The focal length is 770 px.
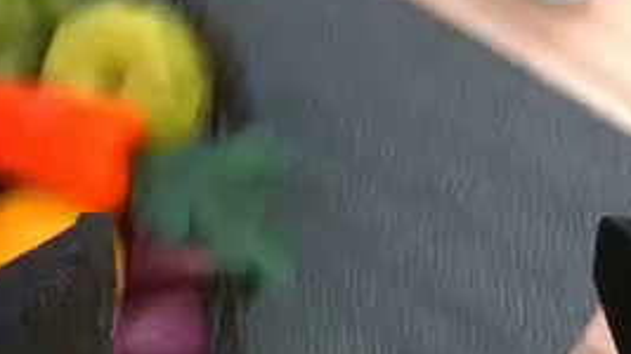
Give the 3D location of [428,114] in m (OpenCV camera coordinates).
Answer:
(0.060, -0.034, 0.410)

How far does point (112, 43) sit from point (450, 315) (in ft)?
0.686

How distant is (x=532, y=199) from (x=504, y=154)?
0.027 m

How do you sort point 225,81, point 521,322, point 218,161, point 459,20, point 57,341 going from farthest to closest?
point 459,20
point 521,322
point 225,81
point 218,161
point 57,341

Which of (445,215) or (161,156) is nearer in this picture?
(161,156)

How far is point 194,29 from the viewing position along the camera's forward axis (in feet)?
1.062

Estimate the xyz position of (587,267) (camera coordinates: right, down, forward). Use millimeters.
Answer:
(135, 45, 388)

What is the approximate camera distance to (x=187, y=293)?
0.324m

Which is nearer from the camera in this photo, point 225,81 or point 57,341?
point 57,341

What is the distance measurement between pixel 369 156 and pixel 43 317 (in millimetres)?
333

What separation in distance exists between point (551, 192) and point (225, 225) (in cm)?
19.8

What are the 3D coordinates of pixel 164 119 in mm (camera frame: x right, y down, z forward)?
(-60, -23, 302)

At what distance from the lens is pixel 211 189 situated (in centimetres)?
26.6

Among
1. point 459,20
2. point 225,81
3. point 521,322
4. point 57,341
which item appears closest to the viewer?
point 57,341

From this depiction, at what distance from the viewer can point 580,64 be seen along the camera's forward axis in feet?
1.353

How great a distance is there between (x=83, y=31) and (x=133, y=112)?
0.152ft

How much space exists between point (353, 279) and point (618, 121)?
0.529 feet

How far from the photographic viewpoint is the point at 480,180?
0.401 m

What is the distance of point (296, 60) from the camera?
421mm

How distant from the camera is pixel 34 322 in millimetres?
78

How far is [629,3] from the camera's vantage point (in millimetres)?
419

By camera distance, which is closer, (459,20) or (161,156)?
(161,156)

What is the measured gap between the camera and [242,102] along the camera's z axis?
1.030ft
